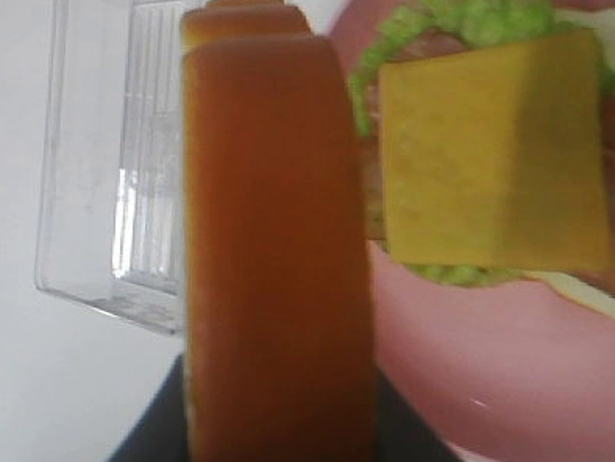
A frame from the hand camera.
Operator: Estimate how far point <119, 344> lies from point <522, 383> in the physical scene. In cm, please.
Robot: ~26.7 cm
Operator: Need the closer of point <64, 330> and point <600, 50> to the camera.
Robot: point <600, 50>
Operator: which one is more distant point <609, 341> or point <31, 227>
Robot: point <31, 227>
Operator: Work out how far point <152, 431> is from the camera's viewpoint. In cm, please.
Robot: ~9.0 cm
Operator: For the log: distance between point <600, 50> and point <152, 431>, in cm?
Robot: ~22.8 cm
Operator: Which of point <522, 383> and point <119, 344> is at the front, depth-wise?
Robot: point <522, 383>
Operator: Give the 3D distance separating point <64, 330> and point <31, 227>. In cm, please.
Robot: ~8.3 cm
